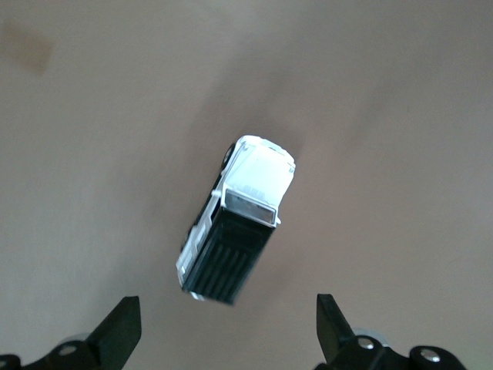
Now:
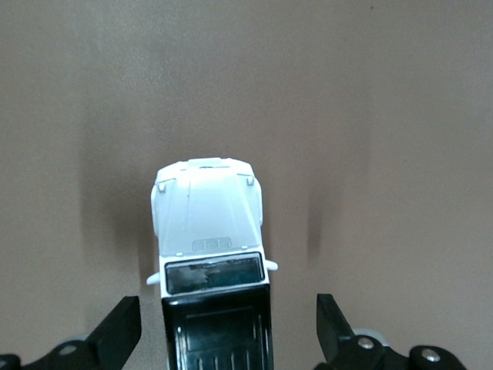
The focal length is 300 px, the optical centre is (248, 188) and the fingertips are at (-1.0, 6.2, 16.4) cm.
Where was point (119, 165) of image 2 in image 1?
[220, 120]
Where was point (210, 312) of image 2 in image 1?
[240, 224]
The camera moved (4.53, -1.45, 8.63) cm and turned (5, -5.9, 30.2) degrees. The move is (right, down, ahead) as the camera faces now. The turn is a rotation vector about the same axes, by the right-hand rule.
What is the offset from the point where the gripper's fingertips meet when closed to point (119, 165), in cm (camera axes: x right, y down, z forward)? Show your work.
Same point in image 1: (220, 120)
Lens distortion: small
Corrected for the turn = (220, 120) rotated by (-5, 5.9, -30.2) degrees = (227, 161)
Shift in x = 227 - 119 = 108 px
Pixels from centre = 227 - 248 = -21 px
Depth = (focal length × move right - pixels from centre × move ahead) / shift = (300 × 4.53 - (-21) × 8.63) / 108 = (1359 - (-181.23)) / 108 = 1540.23 / 108 = 14.3 cm
Right of the camera = (x - centre x) × depth / focal length = (119 - 248) × 14.3 / 300 = -6.1 cm
Down from the camera = (y - centre y) × depth / focal length = (165 - 188) × 14.3 / 300 = -1.1 cm
From the fingertips = (right, down, depth) - fingertips = (-6.1, -1.1, 14.3) - (-1.0, 6.2, 16.4) = (-5.1, -7.3, -2.1) cm
Is that point where the fingertips would close? no
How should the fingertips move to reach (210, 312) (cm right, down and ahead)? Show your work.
Same point in image 1: (240, 224)
Lens distortion: small
Corrected for the turn = (240, 224) rotated by (-5, 5.9, -30.2) degrees = (296, 241)
Shift in x = 296 - 210 = 86 px
Pixels from centre = 296 - 248 = 48 px
Depth = (focal length × move right - pixels from centre × move ahead) / shift = (300 × 4.53 - 48 × 8.63) / 86 = (1359 - 414.24) / 86 = 944.76 / 86 = 11.0 cm
Right of the camera = (x - centre x) × depth / focal length = (210 - 248) × 11.0 / 300 = -1.4 cm
Down from the camera = (y - centre y) × depth / focal length = (312 - 188) × 11.0 / 300 = 4.5 cm
From the fingertips = (right, down, depth) - fingertips = (-1.4, 4.5, 11.0) - (-1.0, 6.2, 16.4) = (-0.4, -1.7, -5.4) cm
Is that point where the fingertips would close? no
